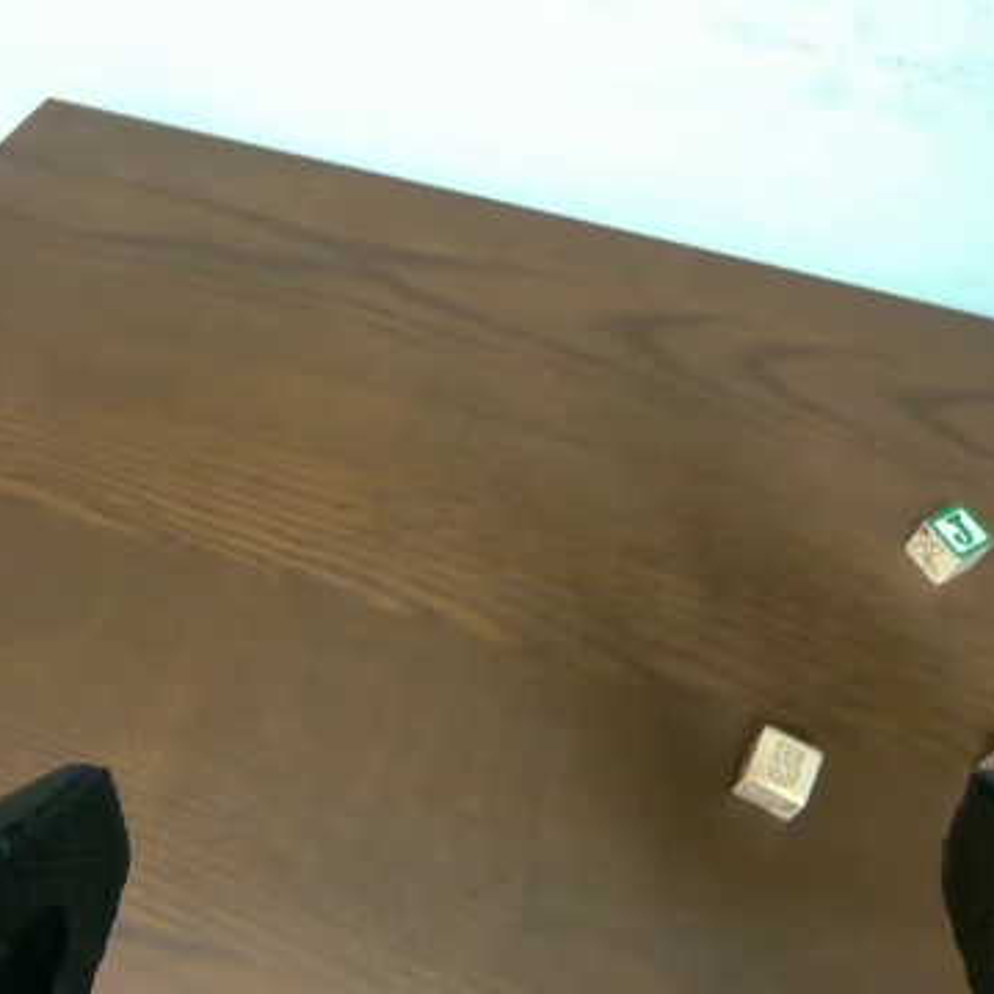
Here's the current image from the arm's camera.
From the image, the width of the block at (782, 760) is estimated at 1.2 inches.
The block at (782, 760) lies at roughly 16.8 inches from the camera.
